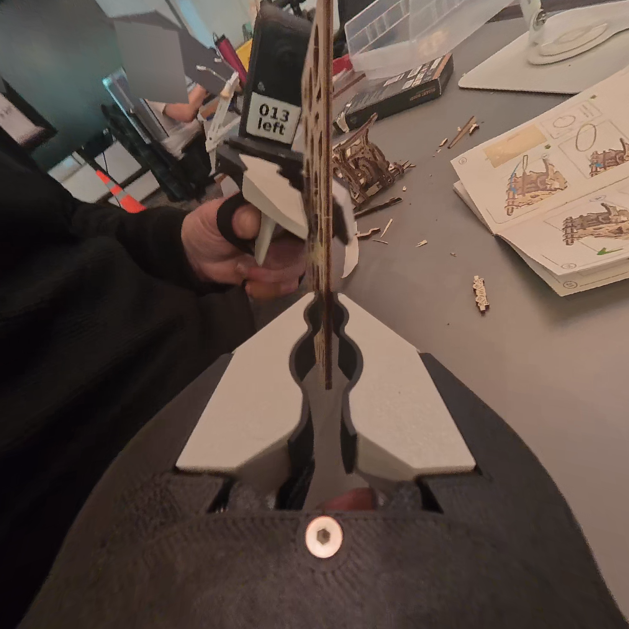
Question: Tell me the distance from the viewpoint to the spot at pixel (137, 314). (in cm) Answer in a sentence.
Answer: Relative to the camera, the spot at pixel (137, 314) sits at a depth of 23 centimetres.

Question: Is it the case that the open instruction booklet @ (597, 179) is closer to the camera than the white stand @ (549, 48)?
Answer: yes

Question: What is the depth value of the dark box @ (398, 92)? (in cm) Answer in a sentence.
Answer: The distance from the camera to the dark box @ (398, 92) comes out to 47 centimetres.

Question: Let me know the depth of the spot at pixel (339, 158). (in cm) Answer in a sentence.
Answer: In this image, the depth of the spot at pixel (339, 158) is roughly 35 centimetres.

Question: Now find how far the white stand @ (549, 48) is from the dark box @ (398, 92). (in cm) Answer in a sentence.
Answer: The distance from the dark box @ (398, 92) to the white stand @ (549, 48) is 19 centimetres.

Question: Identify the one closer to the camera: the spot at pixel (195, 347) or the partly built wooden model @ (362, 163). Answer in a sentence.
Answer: Of the partly built wooden model @ (362, 163) and the spot at pixel (195, 347), the one nearer the lens is the spot at pixel (195, 347).

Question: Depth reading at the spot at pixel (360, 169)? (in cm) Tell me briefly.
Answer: The depth of the spot at pixel (360, 169) is 37 centimetres.

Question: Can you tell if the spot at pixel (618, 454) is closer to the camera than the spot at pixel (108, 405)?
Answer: yes

